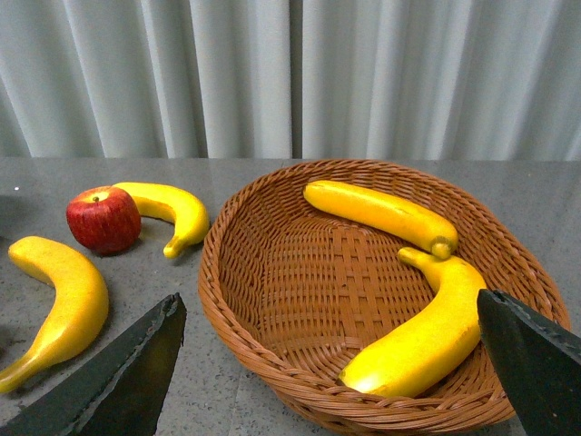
Q: With the camera held level facing south, which way from centre lies the red apple, east or west?
A: East
Q: Pushing the red apple from its left side in the image, would it travel toward the edge or the middle of the photo?
A: The middle
